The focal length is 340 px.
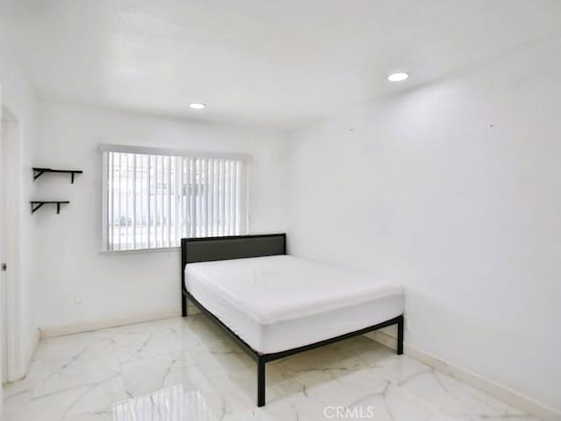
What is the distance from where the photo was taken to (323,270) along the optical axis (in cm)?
367

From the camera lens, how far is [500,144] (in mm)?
2437

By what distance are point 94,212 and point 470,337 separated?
3.81 meters

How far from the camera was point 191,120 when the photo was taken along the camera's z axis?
4230 mm

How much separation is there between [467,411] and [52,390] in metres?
2.95

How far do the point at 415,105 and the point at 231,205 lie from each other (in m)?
2.51

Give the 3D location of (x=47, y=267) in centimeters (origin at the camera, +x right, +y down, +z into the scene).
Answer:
(-240, 59, 351)

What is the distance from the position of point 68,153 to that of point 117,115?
662 millimetres

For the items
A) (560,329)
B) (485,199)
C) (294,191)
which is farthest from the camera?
(294,191)

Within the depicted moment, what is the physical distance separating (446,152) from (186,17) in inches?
86.1

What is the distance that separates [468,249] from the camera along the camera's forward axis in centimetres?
264

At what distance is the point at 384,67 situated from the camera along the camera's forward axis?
260 cm

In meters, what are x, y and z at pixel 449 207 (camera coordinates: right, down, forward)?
(1.39, -0.03, 2.78)

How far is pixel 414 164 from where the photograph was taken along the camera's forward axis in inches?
121

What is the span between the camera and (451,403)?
237 centimetres

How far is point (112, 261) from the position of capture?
12.5 feet

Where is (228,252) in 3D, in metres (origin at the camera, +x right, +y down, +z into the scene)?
(-0.67, 0.54, 4.36)

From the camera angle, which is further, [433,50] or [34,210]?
[34,210]

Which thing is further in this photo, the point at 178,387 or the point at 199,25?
the point at 178,387

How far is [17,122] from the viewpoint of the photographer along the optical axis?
8.50ft

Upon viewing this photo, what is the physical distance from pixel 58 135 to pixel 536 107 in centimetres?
422

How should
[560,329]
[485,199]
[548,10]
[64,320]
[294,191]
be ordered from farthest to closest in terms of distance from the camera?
[294,191] > [64,320] > [485,199] > [560,329] > [548,10]

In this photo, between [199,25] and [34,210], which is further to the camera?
[34,210]
